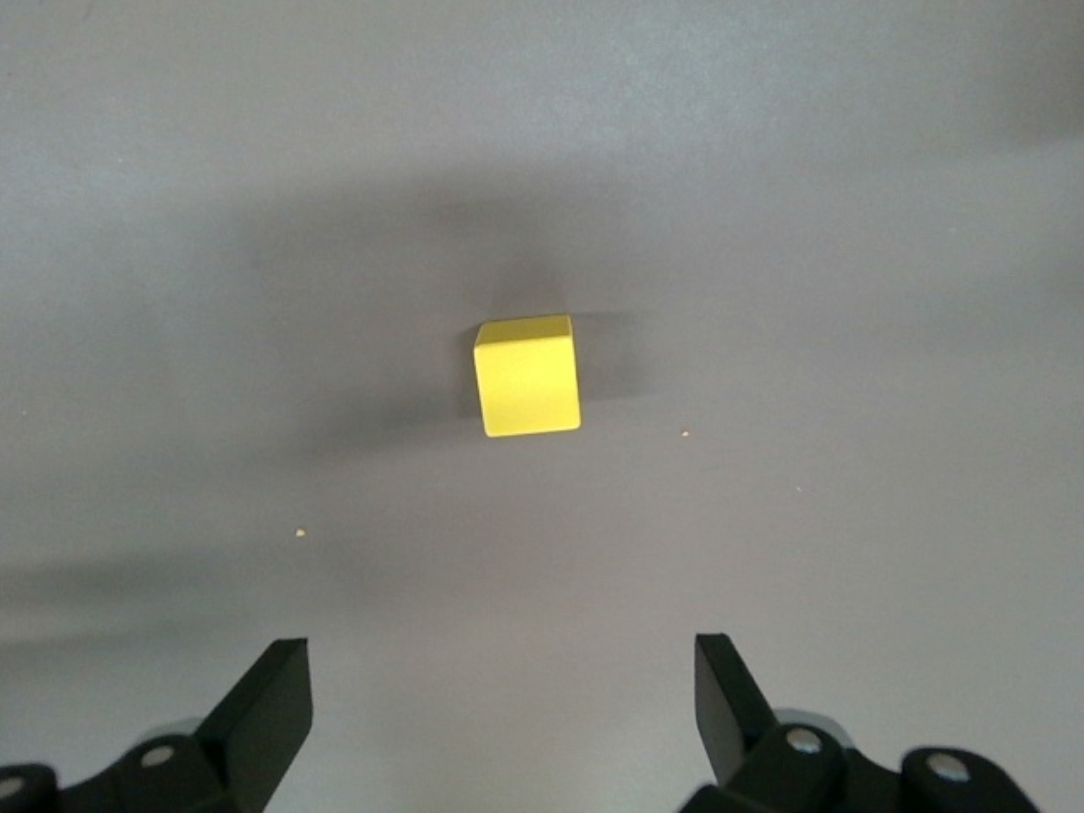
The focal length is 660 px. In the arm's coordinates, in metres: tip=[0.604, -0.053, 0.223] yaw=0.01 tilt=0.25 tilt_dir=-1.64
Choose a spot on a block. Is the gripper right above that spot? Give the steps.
Block: pixel (527, 378)
Where the gripper would land: (527, 402)
Gap right in the image ≈ 0.000 m
Gap up in the image ≈ 0.012 m
Image right, in the arm's axes = (cos(yaw), sin(yaw)) = (cos(0.01), sin(0.01)) = (1.000, 0.010)
Image up, in the arm's axes = (-sin(yaw), cos(yaw)) = (-0.010, 1.000)
Move = gap right × image right + gap up × image up = 0.000 × (1.000, 0.010) + 0.012 × (-0.010, 1.000) = (0.000, 0.012) m
Target = tip + move = (0.604, -0.053) + (0.000, 0.012) = (0.604, -0.041) m
Length of the move = √(0.000² + 0.012²) = 0.012 m
Lined up (within 0.02 m)? 0.012 < 0.02, so yes
